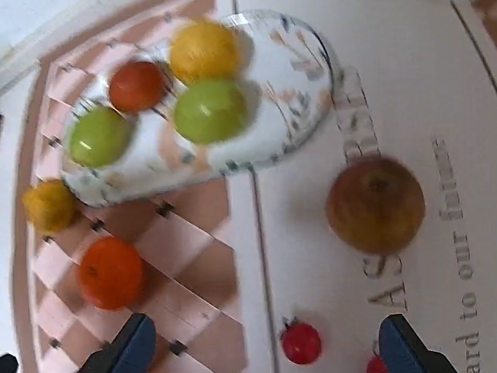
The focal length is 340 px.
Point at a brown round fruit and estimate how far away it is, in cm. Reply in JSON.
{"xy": [375, 206], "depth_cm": 18.9}
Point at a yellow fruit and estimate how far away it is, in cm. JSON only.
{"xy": [203, 50], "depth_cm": 23.5}
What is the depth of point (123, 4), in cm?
35.4
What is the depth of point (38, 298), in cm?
32.3
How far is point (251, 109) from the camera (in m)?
0.274
